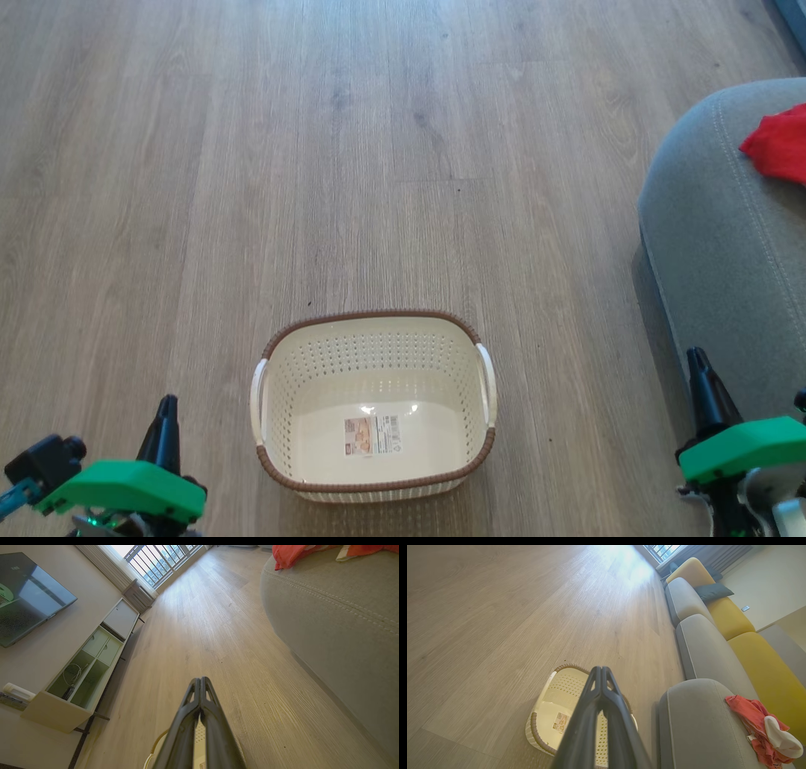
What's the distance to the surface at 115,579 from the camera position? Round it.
3.2 m
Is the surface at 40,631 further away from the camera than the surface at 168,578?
no
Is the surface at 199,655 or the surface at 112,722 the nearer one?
the surface at 199,655
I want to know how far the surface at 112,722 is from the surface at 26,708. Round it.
0.6 m
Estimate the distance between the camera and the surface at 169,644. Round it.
1.4 m
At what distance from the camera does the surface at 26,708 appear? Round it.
1.0 m
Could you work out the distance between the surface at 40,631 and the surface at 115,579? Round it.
2.1 m
